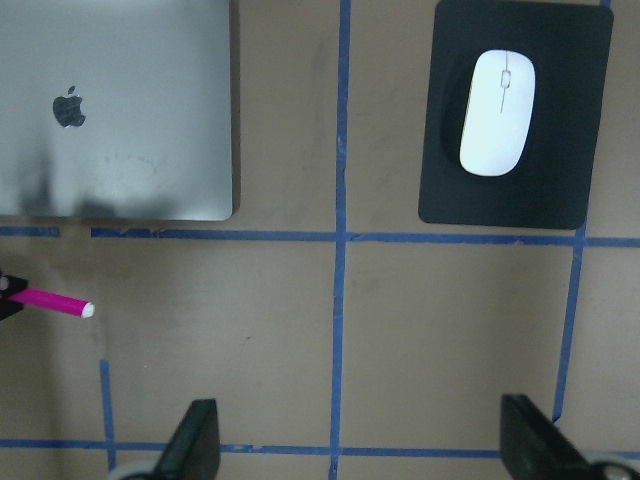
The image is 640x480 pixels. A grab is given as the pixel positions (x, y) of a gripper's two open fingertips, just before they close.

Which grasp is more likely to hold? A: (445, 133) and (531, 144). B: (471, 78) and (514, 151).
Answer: A

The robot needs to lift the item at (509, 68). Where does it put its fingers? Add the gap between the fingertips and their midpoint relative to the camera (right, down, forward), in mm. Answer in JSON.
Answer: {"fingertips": [[450, 110], [535, 119]], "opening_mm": 80, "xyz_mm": [160, -117, 435]}

